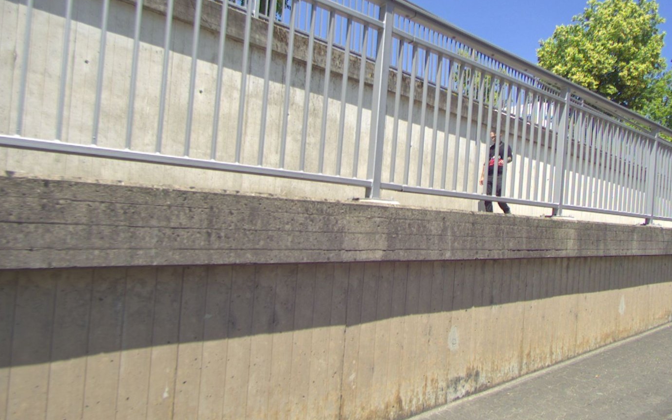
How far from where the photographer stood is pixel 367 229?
111 inches

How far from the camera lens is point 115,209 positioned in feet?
6.54

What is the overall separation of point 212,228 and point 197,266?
183 millimetres

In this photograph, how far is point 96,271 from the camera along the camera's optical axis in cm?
202

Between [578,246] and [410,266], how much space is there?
2.19 metres

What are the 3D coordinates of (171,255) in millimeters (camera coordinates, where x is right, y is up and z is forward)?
(-711, -190, 2121)

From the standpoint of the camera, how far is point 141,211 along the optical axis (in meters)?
2.06

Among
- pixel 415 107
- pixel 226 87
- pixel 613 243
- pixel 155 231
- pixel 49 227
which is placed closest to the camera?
pixel 49 227

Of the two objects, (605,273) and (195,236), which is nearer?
(195,236)

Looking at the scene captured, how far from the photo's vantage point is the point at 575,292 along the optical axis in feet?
15.2

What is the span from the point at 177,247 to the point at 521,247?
277 cm

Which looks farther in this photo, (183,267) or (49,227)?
(183,267)

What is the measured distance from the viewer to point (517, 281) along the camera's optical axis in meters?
3.97

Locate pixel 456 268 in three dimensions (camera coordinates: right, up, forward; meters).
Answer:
(0.88, -0.41, 3.48)

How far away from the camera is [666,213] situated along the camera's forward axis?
639cm

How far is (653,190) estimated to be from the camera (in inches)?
239

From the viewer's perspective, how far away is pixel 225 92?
2.45 metres

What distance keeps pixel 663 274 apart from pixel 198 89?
20.8 ft

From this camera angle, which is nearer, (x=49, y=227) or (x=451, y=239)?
(x=49, y=227)

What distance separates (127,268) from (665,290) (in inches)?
261

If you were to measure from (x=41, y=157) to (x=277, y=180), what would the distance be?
9.05 ft

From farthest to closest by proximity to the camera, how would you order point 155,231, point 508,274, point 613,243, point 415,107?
point 613,243, point 508,274, point 415,107, point 155,231

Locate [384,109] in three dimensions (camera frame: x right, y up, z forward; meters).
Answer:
(0.31, 0.62, 3.09)
